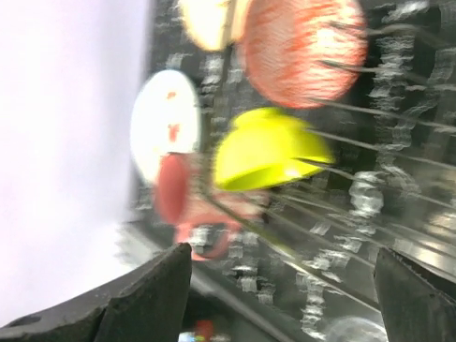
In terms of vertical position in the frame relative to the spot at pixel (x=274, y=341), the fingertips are further up.
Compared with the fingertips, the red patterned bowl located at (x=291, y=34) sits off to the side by 1.1 centimeters to the right.
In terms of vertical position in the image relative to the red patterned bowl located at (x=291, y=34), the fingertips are further down.
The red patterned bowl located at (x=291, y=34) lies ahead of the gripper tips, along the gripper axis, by 27.9 centimeters.
